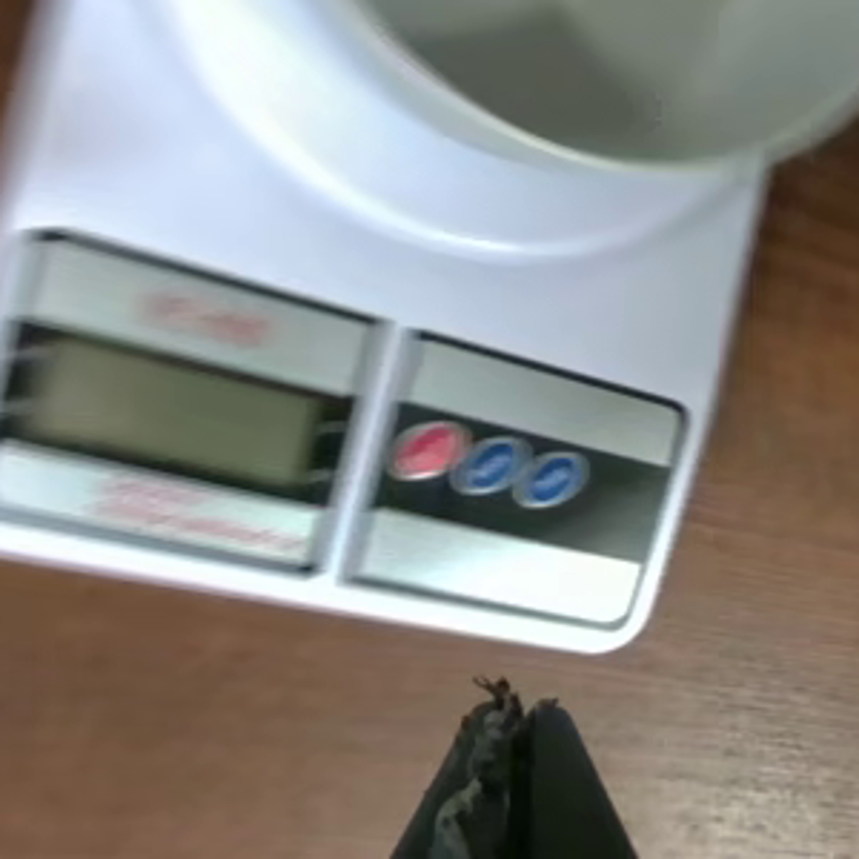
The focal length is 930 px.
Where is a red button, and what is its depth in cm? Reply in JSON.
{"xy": [430, 448], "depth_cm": 20.0}
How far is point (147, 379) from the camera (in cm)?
18.0
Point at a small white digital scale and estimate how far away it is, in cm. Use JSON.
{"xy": [342, 347], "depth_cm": 19.1}
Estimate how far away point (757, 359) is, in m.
0.248
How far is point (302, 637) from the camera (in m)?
0.211
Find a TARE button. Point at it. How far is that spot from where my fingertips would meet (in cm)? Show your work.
Where the fingertips would meet: at (527, 754), depth ≈ 9.5 cm
TARE button: at (551, 482), depth ≈ 20.9 cm
Forward = object depth - fingertip depth = 20.9 - 9.5 = 11.4 cm
Right of the fingertips ≈ 0.4 cm
Down from the fingertips ≈ -2.1 cm
Total distance = sqrt(forward^2 + right^2 + down^2) = sqrt(11.4^2 + 0.4^2 + (-2.1)^2) = 11.6 cm
